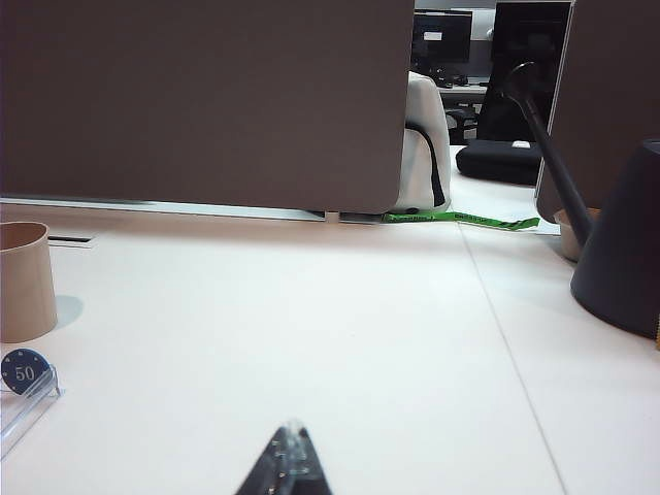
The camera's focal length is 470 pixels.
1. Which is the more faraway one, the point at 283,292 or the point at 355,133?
the point at 355,133
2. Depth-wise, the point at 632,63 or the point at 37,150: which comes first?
the point at 632,63
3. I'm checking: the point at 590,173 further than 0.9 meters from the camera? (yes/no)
no
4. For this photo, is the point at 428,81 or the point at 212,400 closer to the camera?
the point at 212,400
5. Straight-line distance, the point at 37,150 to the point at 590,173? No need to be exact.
0.83 meters
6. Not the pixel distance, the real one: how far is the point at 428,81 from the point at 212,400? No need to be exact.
0.57 meters
